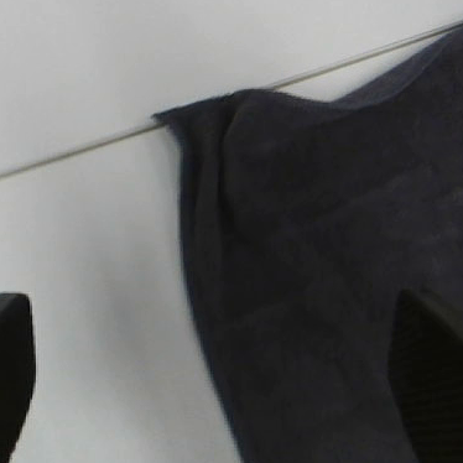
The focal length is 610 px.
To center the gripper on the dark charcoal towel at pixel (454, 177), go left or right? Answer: Right.
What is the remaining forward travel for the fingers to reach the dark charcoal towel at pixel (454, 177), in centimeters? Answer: 17.7 centimeters.
